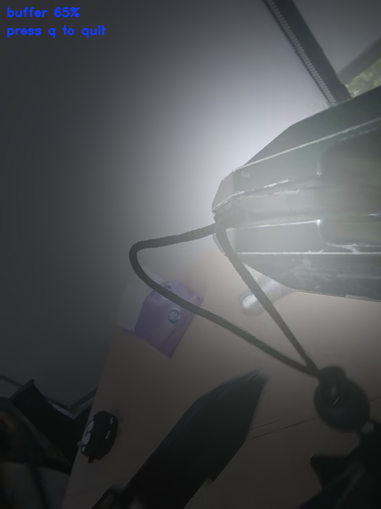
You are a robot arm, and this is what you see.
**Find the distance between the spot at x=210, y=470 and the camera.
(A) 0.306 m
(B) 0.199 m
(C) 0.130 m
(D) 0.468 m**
C

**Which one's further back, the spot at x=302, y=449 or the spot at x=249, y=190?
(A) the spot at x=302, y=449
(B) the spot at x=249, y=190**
A

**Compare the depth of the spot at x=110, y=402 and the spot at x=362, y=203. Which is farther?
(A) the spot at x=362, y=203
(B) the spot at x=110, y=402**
B

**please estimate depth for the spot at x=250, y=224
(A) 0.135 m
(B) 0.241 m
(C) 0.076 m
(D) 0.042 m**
C

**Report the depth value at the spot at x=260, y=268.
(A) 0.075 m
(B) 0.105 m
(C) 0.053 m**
A

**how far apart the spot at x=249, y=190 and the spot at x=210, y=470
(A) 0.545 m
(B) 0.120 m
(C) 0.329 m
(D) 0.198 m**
B

